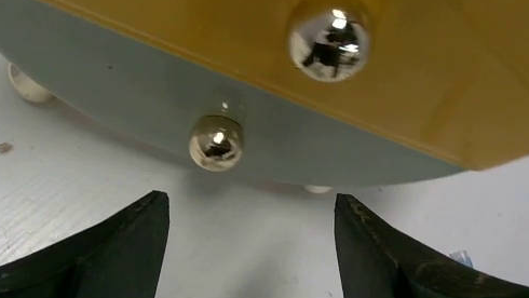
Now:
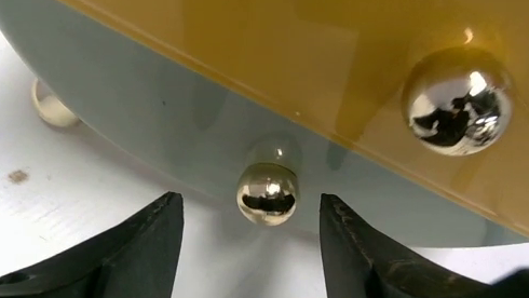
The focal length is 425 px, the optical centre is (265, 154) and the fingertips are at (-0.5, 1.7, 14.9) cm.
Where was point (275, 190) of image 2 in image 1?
[220, 139]
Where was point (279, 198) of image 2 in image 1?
[224, 145]
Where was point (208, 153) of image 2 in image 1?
[160, 112]
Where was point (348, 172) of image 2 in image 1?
[282, 118]
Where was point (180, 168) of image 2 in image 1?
[142, 129]
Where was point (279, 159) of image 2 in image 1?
[224, 111]
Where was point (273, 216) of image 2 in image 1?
[222, 161]
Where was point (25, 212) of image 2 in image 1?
[12, 178]
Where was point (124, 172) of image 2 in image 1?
[99, 138]
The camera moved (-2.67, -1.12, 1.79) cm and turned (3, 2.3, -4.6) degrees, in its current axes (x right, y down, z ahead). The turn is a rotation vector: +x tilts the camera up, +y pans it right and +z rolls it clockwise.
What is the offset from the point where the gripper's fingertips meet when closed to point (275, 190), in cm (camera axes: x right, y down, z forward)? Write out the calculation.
Same point in image 1: (220, 139)
Lens distortion: small
With the camera's turn undone = (220, 139) rotated by (-3, -2.3, 4.6) degrees = (203, 157)
Shift in x = 203 - 275 = -72 px
Pixels from centre = 203 - 265 = -62 px
Depth = (focal length · move right - pixels from centre · move ahead) / shift = (425 · (-2.67) - (-62) · 1.79) / (-72) = (-1134.75 - (-110.98)) / (-72) = -1023.77 / (-72) = 14.2 cm
Right of the camera = (x - centre x) · depth / focal length = (275 - 265) · 14.2 / 425 = 0.3 cm
Down from the camera = (y - centre y) · depth / focal length = (190 - 154) · 14.2 / 425 = 1.2 cm
Offset = (right, down, depth) - fingertips = (0.3, 1.2, 14.2) - (-0.5, 1.7, 14.9) = (0.8, -0.5, -0.7) cm
Between the fingers? yes
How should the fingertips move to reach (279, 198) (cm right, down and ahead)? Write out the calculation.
Same point in image 1: (224, 145)
Lens distortion: small
With the camera's turn undone = (224, 145) rotated by (-3, -2.3, 4.6) degrees = (207, 163)
Shift in x = 207 - 279 = -72 px
Pixels from centre = 207 - 265 = -58 px
Depth = (focal length · move right - pixels from centre · move ahead) / shift = (425 · (-2.67) - (-58) · 1.79) / (-72) = (-1134.75 - (-103.82)) / (-72) = -1030.93 / (-72) = 14.3 cm
Right of the camera = (x - centre x) · depth / focal length = (279 - 265) · 14.3 / 425 = 0.5 cm
Down from the camera = (y - centre y) · depth / focal length = (198 - 154) · 14.3 / 425 = 1.5 cm
Offset = (right, down, depth) - fingertips = (0.5, 1.5, 14.3) - (-0.5, 1.7, 14.9) = (1.0, -0.2, -0.6) cm
Between the fingers? yes
